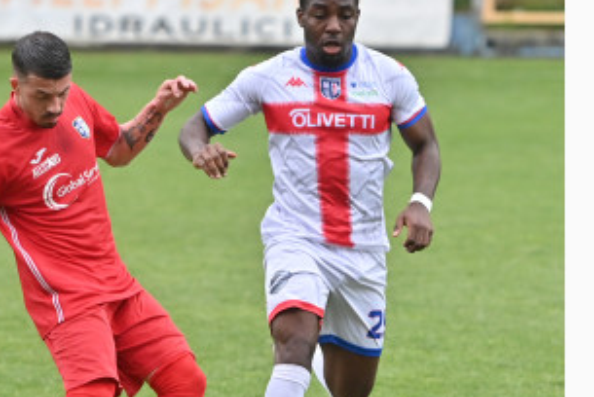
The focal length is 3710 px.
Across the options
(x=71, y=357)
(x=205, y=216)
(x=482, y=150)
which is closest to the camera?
(x=71, y=357)

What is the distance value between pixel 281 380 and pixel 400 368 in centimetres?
580

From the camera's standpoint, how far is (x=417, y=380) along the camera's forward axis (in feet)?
65.7

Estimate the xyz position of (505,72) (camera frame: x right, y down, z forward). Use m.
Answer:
(2.95, -1.78, 52.69)

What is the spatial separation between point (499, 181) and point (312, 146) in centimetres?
2012

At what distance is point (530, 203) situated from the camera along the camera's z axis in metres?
33.1

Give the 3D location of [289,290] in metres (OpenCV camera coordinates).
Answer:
(-0.03, 0.37, 15.00)

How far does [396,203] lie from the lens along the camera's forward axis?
106 ft

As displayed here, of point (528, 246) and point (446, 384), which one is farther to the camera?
point (528, 246)

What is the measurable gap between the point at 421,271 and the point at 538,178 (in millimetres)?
9336

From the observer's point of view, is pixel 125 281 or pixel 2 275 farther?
pixel 2 275

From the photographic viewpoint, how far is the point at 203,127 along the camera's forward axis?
15.4 meters

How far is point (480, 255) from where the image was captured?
27950 mm

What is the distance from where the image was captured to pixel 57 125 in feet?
46.8

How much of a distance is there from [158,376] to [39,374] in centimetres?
607

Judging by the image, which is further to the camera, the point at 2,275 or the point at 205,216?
the point at 205,216

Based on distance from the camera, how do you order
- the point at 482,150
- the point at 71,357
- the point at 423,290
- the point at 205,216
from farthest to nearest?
the point at 482,150 > the point at 205,216 > the point at 423,290 > the point at 71,357

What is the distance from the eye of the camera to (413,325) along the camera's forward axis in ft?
75.5

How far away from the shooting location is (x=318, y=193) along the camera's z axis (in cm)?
1549

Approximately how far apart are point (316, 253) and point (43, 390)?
4666mm

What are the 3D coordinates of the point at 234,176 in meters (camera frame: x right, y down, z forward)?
(-0.61, -0.22, 36.59)

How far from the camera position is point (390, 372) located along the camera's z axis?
2036cm

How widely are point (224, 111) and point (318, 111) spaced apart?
415 mm
